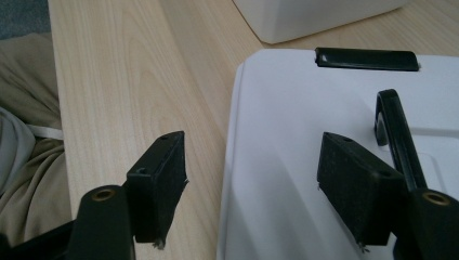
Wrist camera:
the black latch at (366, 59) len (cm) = 6.8
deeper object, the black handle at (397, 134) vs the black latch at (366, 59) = black latch
